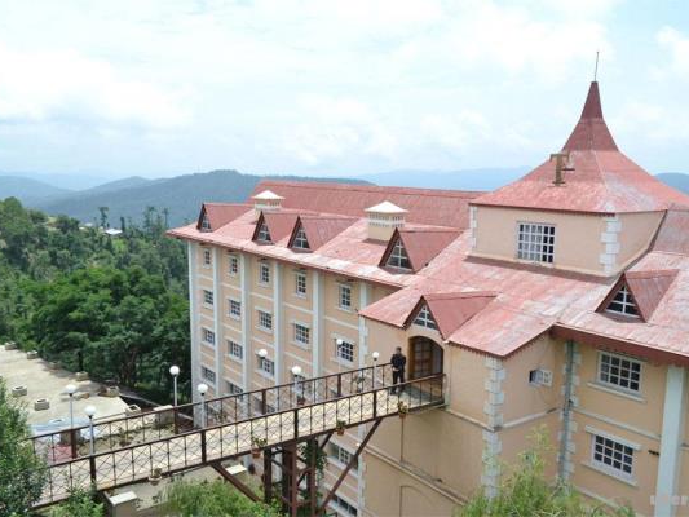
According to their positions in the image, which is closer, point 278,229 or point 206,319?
point 278,229

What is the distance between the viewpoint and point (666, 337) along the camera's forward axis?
690 inches

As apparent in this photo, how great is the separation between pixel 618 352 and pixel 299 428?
10147 millimetres

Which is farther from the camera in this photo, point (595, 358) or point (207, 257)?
point (207, 257)

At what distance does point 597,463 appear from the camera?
20278mm

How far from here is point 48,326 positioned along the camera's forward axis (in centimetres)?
4997

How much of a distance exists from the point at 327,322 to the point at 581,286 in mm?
14097

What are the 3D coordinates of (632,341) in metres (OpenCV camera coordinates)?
(8.31, 2.40, 17.76)

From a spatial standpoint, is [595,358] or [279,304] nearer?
[595,358]

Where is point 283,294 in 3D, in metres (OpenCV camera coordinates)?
(-3.37, 1.97, 34.46)

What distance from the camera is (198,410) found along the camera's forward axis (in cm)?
4291

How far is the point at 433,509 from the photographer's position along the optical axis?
69.9ft

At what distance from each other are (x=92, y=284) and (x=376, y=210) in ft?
101

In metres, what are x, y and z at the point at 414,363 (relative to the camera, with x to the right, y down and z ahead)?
(2.50, 3.77, 22.20)

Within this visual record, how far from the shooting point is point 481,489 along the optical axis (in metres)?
18.1

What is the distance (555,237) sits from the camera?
22.2m

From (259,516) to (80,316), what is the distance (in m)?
37.0

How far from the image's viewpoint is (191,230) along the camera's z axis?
136 feet

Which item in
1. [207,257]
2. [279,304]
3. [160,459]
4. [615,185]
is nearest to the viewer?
[160,459]

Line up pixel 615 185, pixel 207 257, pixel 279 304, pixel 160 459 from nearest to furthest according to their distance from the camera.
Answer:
1. pixel 160 459
2. pixel 615 185
3. pixel 279 304
4. pixel 207 257

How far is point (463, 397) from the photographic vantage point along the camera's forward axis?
19.9m

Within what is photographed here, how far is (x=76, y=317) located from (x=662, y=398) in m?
42.2

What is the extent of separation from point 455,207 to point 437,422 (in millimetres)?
12276
